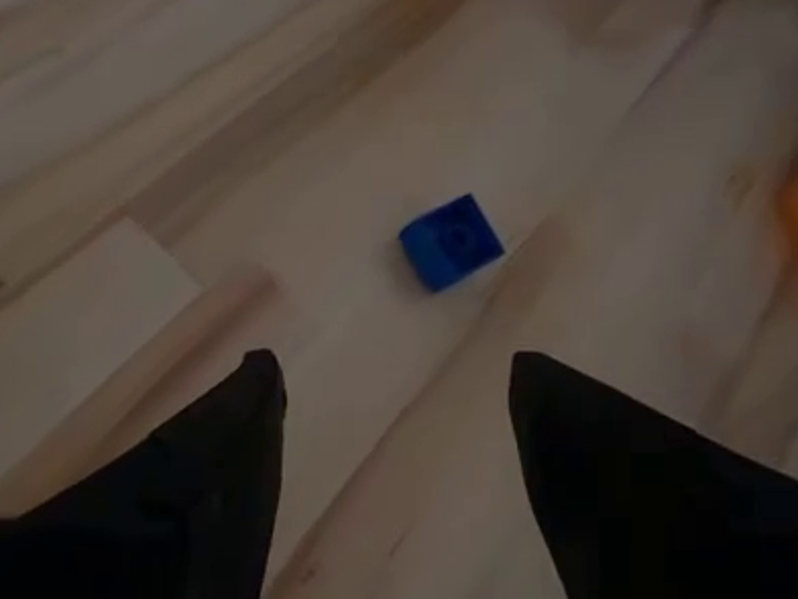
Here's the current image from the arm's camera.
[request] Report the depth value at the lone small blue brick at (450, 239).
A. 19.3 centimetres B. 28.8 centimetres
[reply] B
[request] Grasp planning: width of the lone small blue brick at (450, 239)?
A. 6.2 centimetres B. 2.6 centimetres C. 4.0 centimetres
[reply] C
